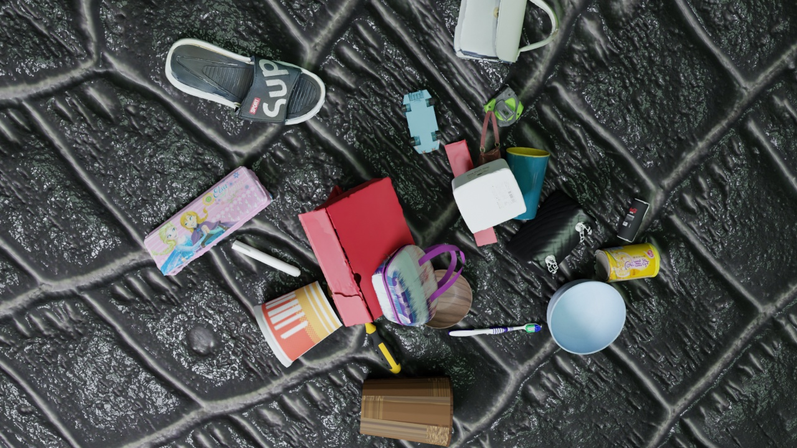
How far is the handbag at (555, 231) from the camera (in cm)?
104.7
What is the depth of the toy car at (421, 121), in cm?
101.3
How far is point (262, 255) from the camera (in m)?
1.038
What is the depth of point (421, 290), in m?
0.925
